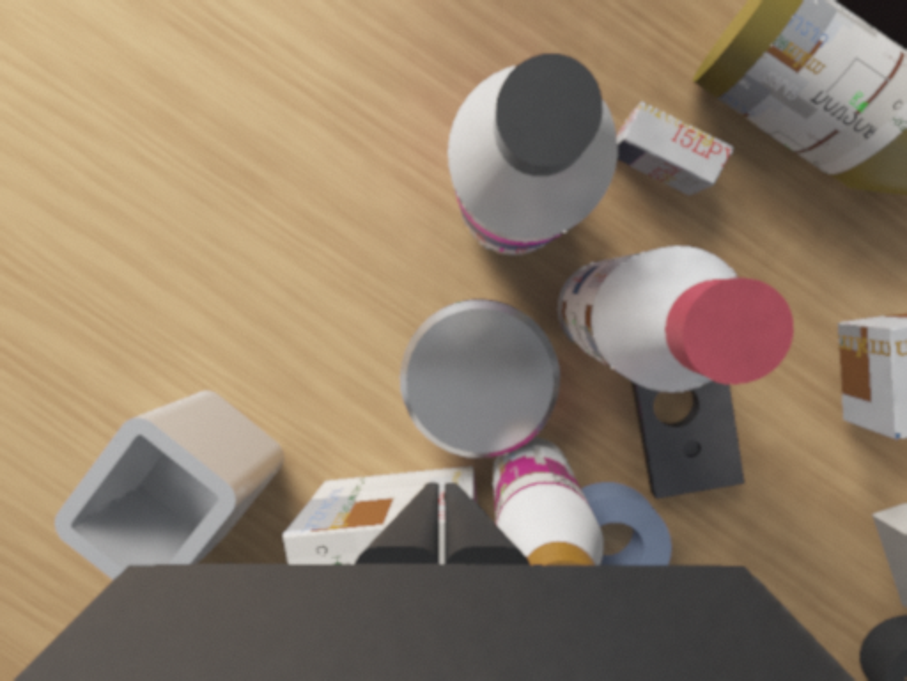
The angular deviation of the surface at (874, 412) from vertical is 0 deg.
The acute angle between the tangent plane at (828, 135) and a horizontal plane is 63 deg.
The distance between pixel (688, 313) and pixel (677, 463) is 6.7 in.
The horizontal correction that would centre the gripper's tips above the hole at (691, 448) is 5.4 in.
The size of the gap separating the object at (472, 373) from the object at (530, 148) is 1.1 in.
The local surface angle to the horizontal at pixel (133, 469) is 90 deg.
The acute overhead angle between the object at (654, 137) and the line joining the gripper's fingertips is 25 deg.
